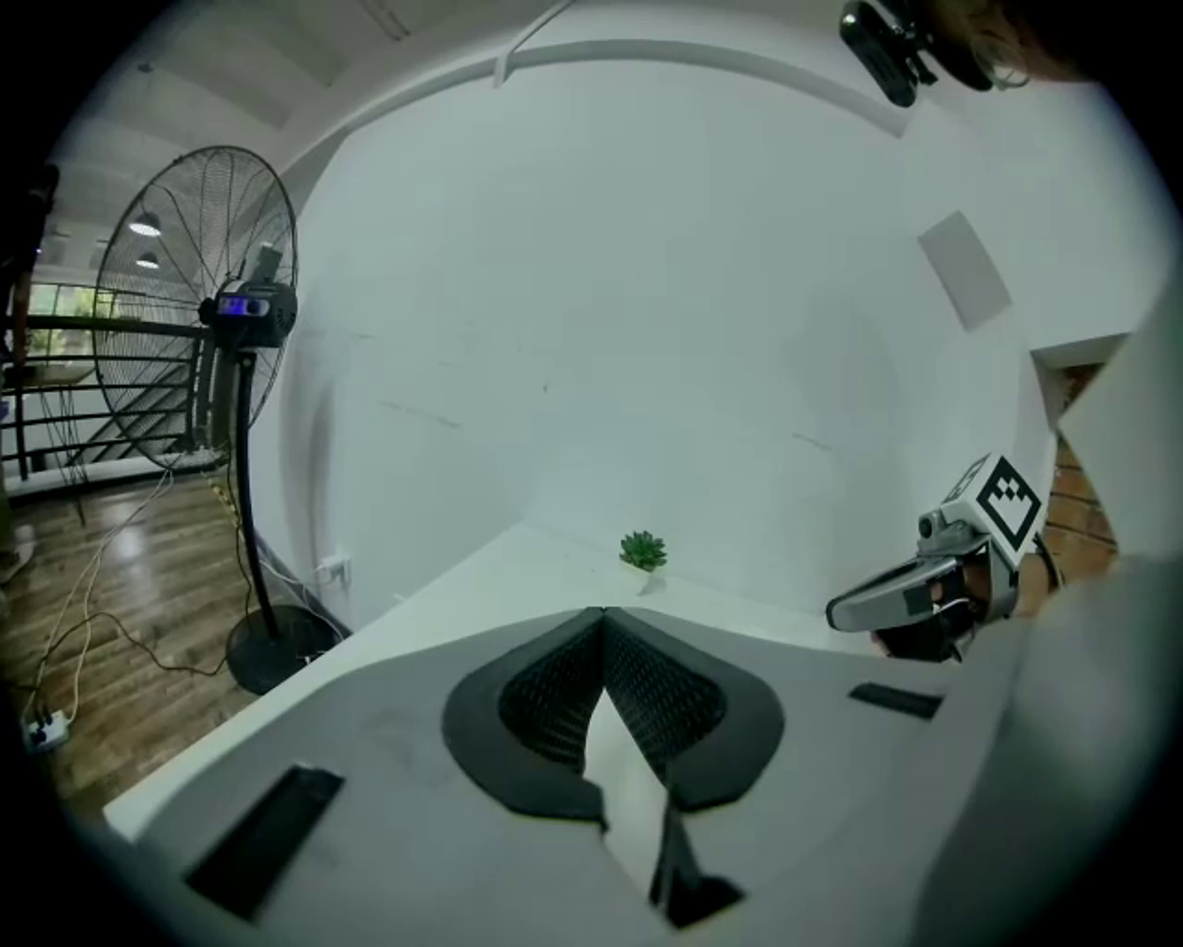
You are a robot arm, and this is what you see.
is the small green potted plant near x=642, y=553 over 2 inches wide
Yes

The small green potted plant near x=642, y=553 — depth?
14.8 inches

